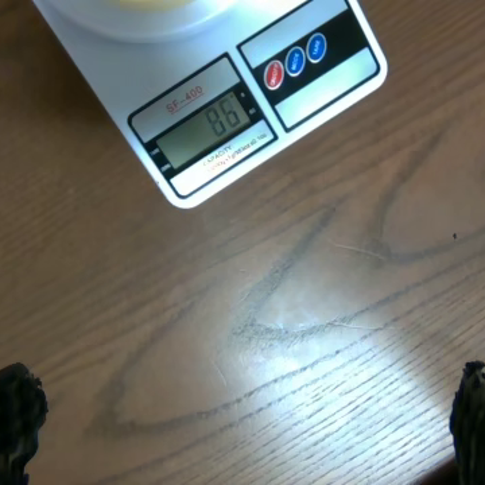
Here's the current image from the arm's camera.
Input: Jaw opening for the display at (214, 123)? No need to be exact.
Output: 19 millimetres
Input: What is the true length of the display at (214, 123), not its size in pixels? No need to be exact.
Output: 50 millimetres
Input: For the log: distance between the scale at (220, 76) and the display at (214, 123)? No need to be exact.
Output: 26 millimetres
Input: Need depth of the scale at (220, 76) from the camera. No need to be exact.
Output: 242 millimetres
